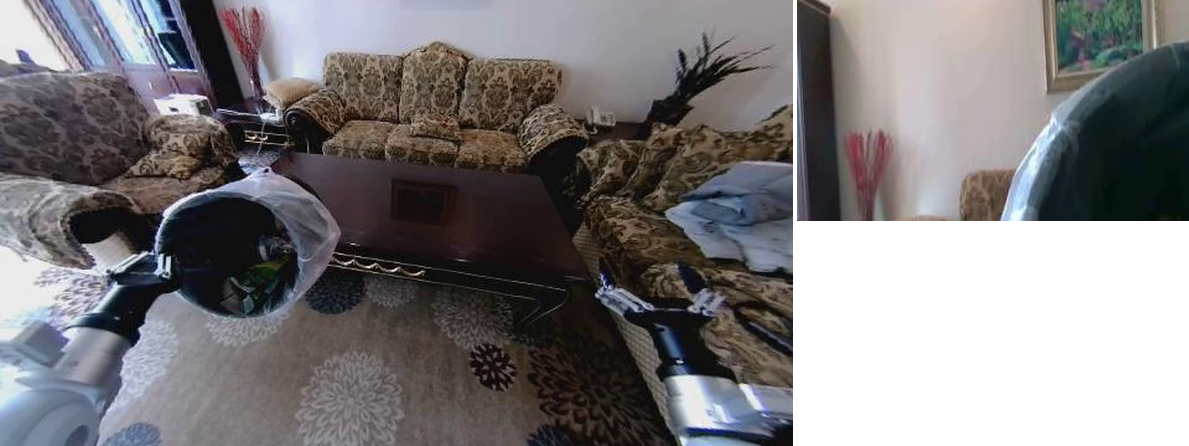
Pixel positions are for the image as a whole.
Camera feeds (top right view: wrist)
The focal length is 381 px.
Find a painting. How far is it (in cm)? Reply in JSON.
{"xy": [1097, 18], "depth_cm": 275.1}
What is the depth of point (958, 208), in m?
3.016
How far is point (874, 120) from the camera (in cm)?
317.4
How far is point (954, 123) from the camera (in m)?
3.018
